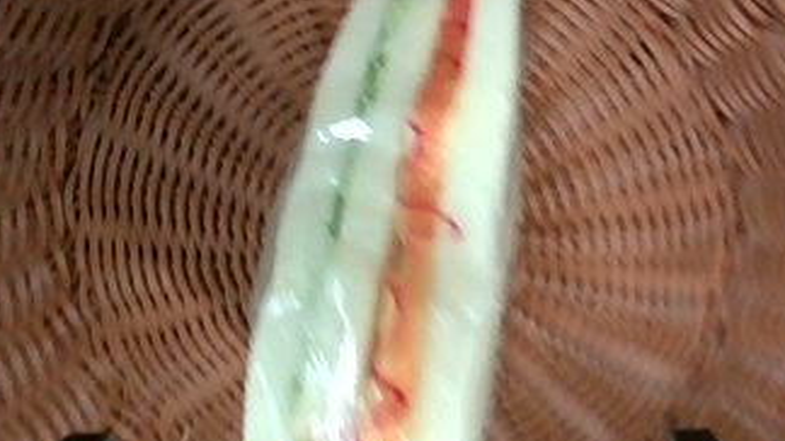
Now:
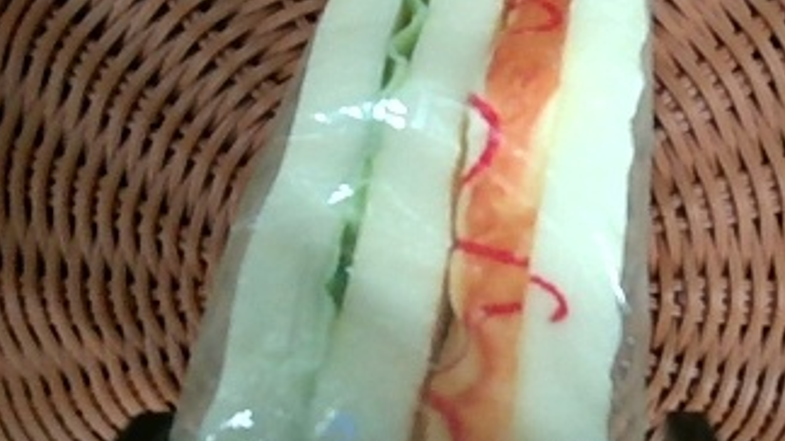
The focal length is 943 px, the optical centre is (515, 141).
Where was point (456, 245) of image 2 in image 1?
[399, 203]
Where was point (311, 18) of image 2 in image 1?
[317, 77]
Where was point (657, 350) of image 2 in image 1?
[562, 278]
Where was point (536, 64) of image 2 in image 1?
[445, 98]
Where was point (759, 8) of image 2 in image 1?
[612, 46]
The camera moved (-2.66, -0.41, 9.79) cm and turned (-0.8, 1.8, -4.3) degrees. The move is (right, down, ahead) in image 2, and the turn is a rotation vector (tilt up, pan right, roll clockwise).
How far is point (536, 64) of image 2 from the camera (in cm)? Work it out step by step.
In image 1: (445, 98)
Lens distortion: small
With the camera's turn undone = (445, 98) rotated by (0.8, -1.8, 4.3) degrees = (419, 78)
Shift in x = 419 - 536 = -117 px
Pixels from centre = 419 - 515 = -96 px
Depth = (focal length * move right - pixels from centre * move ahead) / shift = (943 * (-2.66) - (-96) * 9.79) / (-117) = (-2508.38 - (-939.84)) / (-117) = -1568.54 / (-117) = 13.4 cm
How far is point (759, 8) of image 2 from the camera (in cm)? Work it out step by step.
In image 1: (612, 46)
Lens distortion: small
With the camera's turn undone = (612, 46) rotated by (0.8, -1.8, 4.3) degrees = (590, 39)
Shift in x = 590 - 759 = -169 px
Pixels from centre = 590 - 515 = 75 px
Depth = (focal length * move right - pixels from centre * move ahead) / shift = (943 * (-2.66) - 75 * 9.79) / (-169) = (-2508.38 - 734.25) / (-169) = -3242.63 / (-169) = 19.2 cm
